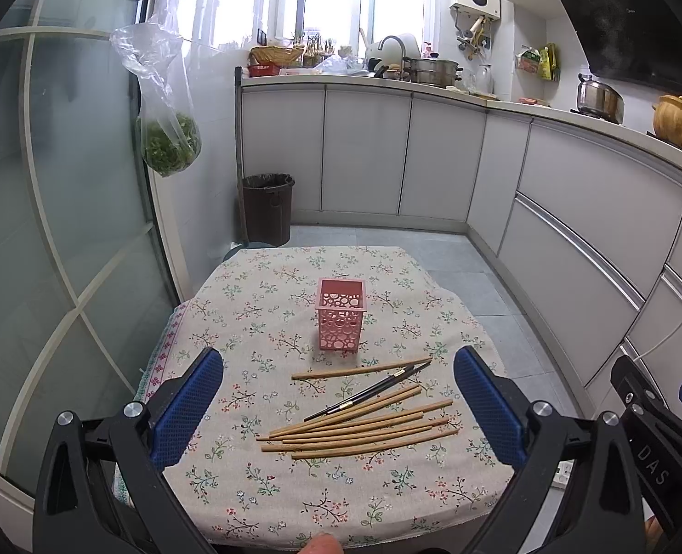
what is distance between the surface at (x=352, y=495) and the surface at (x=462, y=108)
I need it in m.
around 1.500 meters
Report the depth value at the surface at (x=488, y=186). I need it in m.
around 1.203 meters
camera to the surface at (x=200, y=64) distance pls
I need it in m.
around 0.654 meters
For the log: distance between the surface at (x=287, y=477) and the surface at (x=474, y=166) (m)?
around 1.509 meters
Could you work out the distance between the surface at (x=200, y=64) and the surface at (x=132, y=375) (m)?
around 0.928 meters
